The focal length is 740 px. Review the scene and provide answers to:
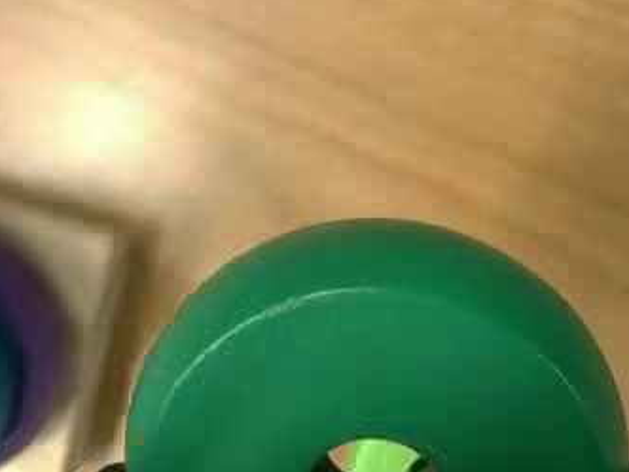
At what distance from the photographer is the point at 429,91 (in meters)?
0.21

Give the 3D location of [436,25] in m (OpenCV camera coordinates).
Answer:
(0.034, -0.059, 0.203)

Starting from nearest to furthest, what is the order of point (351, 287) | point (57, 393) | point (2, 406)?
point (351, 287), point (2, 406), point (57, 393)

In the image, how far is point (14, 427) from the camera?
194 millimetres

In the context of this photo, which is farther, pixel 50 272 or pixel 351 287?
pixel 50 272

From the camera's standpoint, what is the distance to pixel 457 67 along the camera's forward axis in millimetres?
204

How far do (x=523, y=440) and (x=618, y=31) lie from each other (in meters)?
0.15

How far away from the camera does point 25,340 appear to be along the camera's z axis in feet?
0.63

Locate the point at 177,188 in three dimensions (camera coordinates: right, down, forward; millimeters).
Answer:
(-40, -14, 222)

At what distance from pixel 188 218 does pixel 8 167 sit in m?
0.06

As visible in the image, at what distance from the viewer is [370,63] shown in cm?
20.7

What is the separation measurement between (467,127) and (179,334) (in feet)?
0.47

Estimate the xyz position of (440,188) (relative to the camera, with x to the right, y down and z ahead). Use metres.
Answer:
(0.037, -0.014, 0.211)

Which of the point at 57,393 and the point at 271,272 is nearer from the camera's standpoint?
the point at 271,272

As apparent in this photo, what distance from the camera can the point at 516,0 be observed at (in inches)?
7.81

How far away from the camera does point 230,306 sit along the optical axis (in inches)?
3.15

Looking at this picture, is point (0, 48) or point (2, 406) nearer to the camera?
point (2, 406)

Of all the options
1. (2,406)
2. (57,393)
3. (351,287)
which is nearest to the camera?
(351,287)

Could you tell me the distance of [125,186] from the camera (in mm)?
224

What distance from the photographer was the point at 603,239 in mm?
208

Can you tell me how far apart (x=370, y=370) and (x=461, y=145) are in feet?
0.47

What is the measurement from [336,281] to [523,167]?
144 mm

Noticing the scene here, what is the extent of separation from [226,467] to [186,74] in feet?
0.51
